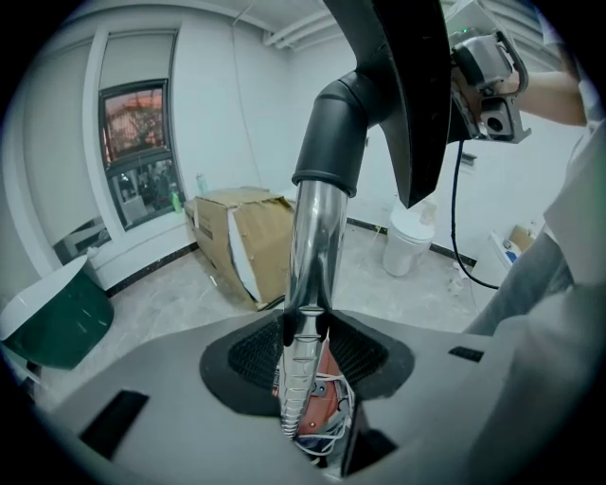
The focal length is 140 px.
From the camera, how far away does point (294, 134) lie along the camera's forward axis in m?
1.768

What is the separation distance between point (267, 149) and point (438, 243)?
2.433 m

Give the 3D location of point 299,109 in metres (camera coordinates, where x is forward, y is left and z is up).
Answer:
(1.548, 0.082, 1.791)

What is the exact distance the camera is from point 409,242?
79.4cm

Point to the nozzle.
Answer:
(403, 86)

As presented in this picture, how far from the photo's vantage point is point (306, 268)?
3.36 inches

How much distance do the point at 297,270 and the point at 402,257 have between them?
114.0 centimetres

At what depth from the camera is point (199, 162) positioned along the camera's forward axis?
113.2cm

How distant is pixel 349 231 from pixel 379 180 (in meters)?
0.699

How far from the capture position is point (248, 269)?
2.157ft

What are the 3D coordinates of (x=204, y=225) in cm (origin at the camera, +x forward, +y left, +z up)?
(69.5, 56.5, 8.0)

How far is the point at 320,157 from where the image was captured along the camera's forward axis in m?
0.084

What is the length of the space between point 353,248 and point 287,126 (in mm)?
1897

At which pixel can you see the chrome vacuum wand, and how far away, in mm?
(308, 276), 85 mm

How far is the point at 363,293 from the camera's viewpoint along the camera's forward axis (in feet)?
3.121

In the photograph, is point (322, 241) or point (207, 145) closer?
point (322, 241)

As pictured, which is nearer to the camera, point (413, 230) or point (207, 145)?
point (413, 230)

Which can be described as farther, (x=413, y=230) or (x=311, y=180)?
(x=413, y=230)

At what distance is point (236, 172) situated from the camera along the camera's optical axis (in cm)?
148.1
